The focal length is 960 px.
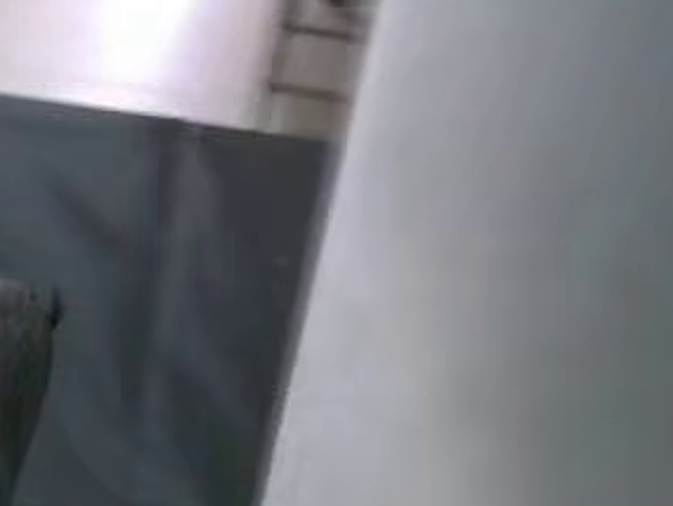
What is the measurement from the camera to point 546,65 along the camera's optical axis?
3.6 centimetres

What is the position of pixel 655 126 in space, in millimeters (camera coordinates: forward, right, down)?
(36, 12, -5)

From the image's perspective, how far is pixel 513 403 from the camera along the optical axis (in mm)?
45

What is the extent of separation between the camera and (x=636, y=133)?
0.119 feet

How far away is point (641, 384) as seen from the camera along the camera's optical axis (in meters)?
0.043

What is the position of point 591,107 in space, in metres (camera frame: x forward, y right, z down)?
(0.036, 0.010, -0.006)

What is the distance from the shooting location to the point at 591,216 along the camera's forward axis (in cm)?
3.8

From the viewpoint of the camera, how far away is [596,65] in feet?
0.117

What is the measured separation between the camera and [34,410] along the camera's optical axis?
88 millimetres

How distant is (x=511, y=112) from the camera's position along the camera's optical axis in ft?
0.123

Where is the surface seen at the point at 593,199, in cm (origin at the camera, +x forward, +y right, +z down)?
(3.8, 1.0, -0.2)

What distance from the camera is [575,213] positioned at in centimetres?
3.9
